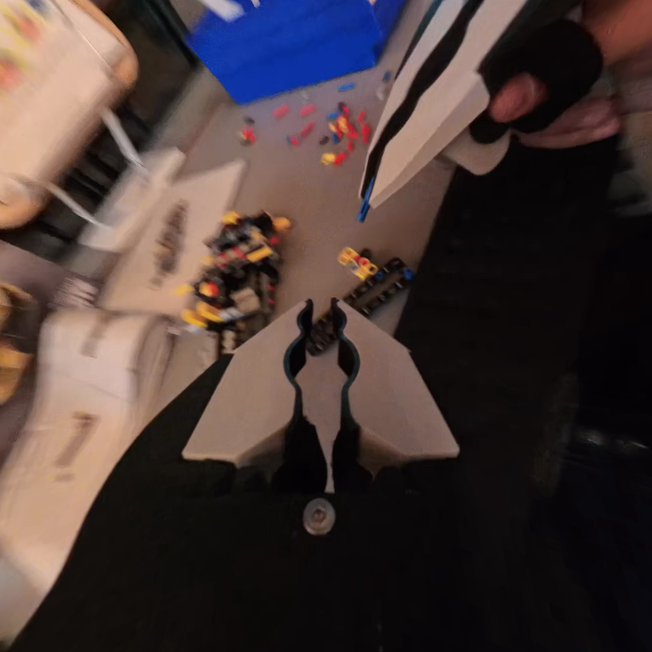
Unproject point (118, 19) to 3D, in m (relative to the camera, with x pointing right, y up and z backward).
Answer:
(-1.033, 1.525, -1.363)

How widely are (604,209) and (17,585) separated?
58.7 centimetres

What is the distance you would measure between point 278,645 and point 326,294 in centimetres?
22.9

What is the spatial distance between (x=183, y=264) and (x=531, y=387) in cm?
38.9

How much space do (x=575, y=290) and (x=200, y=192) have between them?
46.6 cm

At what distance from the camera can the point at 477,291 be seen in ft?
0.586

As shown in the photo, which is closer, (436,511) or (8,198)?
(436,511)

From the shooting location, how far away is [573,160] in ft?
0.602

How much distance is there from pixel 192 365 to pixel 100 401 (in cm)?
12.3

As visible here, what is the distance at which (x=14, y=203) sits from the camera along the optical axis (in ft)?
1.146

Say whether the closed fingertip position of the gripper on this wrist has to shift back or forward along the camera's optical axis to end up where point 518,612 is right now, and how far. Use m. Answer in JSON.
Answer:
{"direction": "back", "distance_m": 0.113}

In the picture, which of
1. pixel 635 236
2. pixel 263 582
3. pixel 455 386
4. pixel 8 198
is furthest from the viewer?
pixel 8 198

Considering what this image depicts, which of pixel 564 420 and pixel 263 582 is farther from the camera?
pixel 564 420

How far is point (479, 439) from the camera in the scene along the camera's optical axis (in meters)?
0.068

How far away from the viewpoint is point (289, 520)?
0.161 ft

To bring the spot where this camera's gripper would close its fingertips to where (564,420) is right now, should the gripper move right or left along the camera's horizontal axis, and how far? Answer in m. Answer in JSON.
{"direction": "right", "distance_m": 0.143}

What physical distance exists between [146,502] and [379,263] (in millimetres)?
224

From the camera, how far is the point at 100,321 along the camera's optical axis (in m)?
0.322

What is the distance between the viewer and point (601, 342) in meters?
0.170

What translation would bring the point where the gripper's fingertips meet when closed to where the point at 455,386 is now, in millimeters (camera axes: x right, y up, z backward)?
(77, -50, -10)

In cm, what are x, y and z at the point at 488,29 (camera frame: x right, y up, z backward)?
(6.4, 11.7, -10.8)

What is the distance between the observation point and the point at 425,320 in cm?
18.7

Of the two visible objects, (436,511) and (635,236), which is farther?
(635,236)

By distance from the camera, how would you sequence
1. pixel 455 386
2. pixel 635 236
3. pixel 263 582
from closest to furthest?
pixel 263 582 < pixel 455 386 < pixel 635 236

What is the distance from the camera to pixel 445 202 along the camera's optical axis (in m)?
0.217

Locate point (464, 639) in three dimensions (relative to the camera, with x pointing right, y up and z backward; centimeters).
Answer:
(1.9, -4.3, -3.7)

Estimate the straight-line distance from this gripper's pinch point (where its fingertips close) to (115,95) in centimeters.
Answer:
51.0
